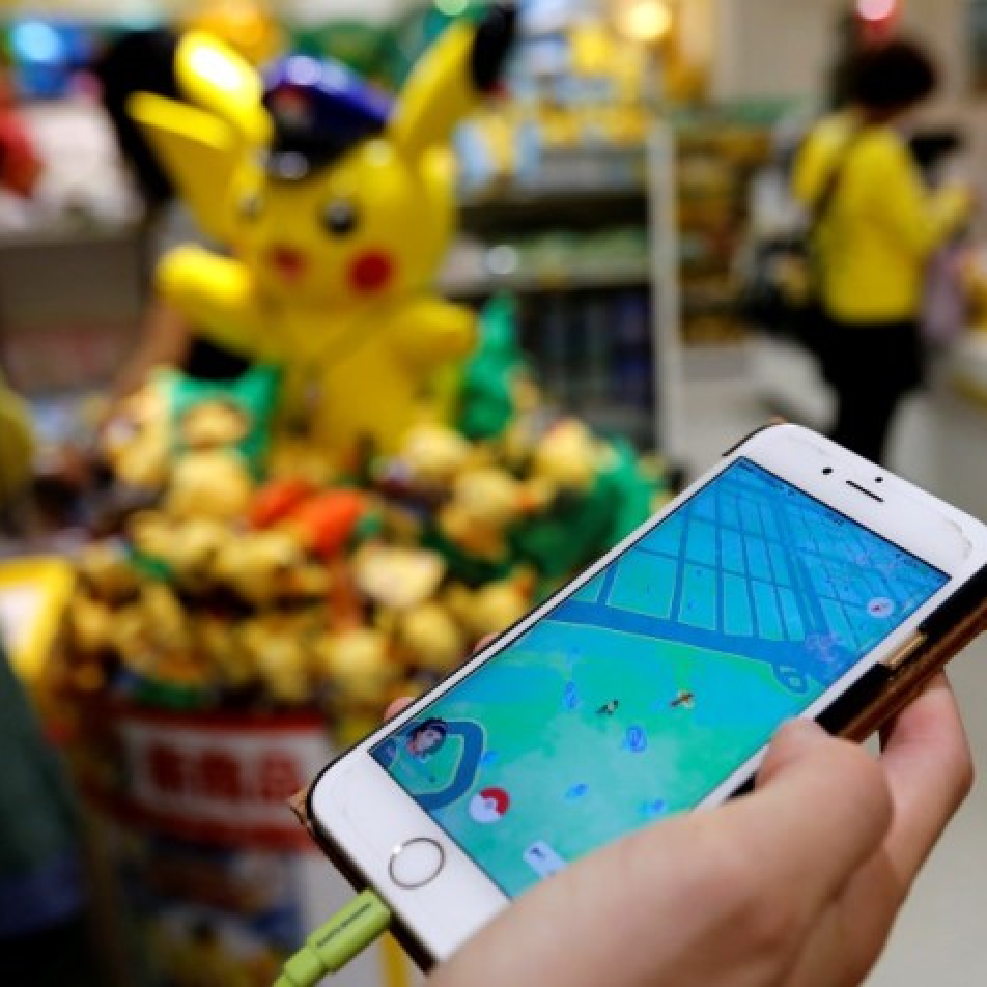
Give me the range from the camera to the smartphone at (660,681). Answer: 32.3 cm
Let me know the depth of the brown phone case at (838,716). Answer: 31.0 cm
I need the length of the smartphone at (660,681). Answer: 13.2 cm
